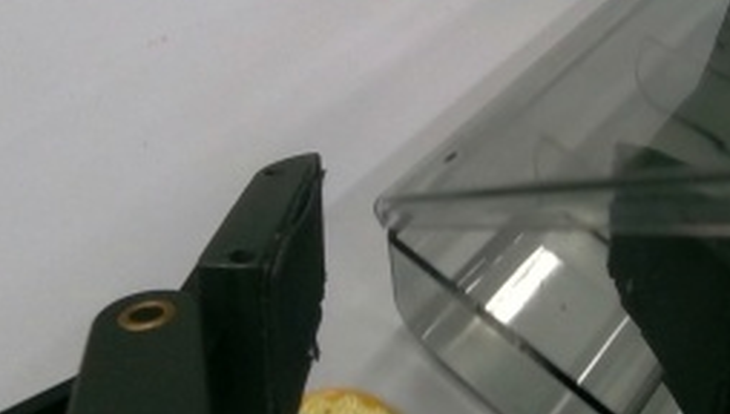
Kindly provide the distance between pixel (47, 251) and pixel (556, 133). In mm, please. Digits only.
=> 165
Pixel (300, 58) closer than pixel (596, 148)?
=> No
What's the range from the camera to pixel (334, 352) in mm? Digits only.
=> 171
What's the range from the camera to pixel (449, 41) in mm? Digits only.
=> 236
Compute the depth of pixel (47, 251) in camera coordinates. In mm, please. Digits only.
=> 194
